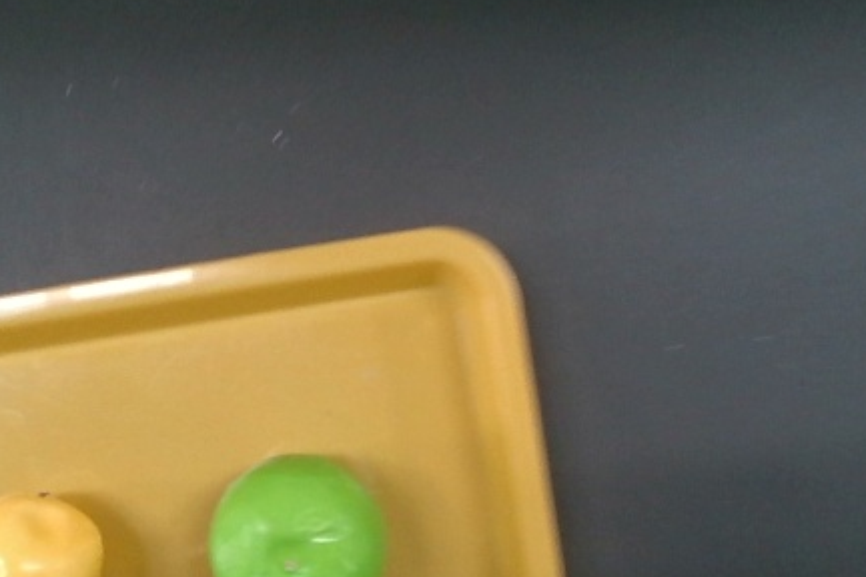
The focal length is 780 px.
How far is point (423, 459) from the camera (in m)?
0.369
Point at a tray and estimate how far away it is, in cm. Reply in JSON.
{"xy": [123, 393], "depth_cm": 37.0}
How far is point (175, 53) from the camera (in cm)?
37.3
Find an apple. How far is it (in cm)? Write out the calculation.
Pixel: (297, 527)
Edge pixels: (209, 545), (385, 545)
Span in the image = 385 - 209 = 176 px
Actual span ≈ 7.2 cm
Depth = focal length · actual span / span in the image = 780 · 7.2 / 176 = 31.9 cm
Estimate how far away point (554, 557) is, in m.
0.339
